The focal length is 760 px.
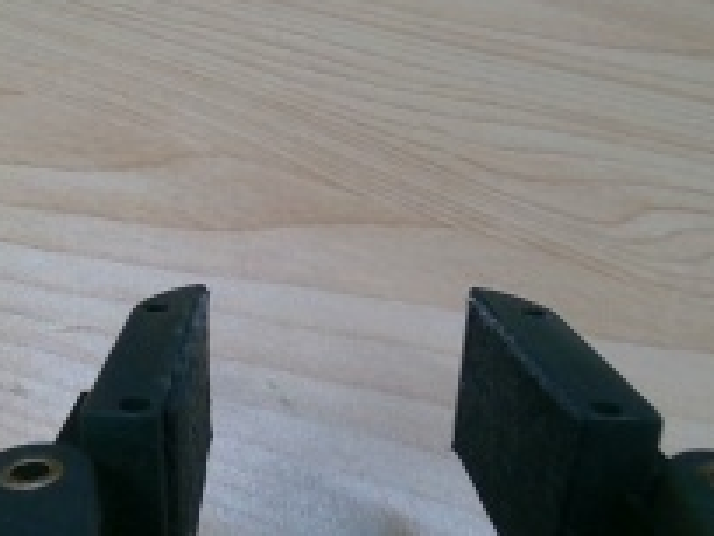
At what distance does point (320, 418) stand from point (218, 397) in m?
0.018

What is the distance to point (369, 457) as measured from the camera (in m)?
0.129

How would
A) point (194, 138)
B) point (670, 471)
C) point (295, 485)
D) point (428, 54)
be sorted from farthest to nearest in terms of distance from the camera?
point (428, 54), point (194, 138), point (295, 485), point (670, 471)

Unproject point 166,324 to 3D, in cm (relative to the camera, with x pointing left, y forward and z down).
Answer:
(2.3, 8.9, 0.7)

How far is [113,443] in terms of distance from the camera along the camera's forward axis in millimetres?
69

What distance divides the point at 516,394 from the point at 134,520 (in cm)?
4.3

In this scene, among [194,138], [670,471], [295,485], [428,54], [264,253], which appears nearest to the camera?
[670,471]

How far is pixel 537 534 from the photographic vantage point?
7.9cm

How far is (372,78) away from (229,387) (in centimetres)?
9.8

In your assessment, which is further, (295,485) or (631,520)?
(295,485)

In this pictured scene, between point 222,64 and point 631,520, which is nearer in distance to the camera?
point 631,520

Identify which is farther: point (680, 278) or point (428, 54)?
point (428, 54)

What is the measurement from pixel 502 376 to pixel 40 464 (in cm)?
5.2

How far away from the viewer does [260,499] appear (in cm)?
12.1

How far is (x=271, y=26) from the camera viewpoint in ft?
0.687

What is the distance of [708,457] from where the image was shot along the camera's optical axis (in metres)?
0.072

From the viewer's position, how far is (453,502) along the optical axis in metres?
0.125

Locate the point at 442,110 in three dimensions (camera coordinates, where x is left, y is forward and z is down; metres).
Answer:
(-0.020, 0.193, -0.038)

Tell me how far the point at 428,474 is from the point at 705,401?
0.055 meters

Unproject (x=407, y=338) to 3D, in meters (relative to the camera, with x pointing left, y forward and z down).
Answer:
(-0.009, 0.146, 0.014)

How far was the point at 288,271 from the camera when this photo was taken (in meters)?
0.153

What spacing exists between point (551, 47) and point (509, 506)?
6.24 inches

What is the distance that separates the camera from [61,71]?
188 millimetres
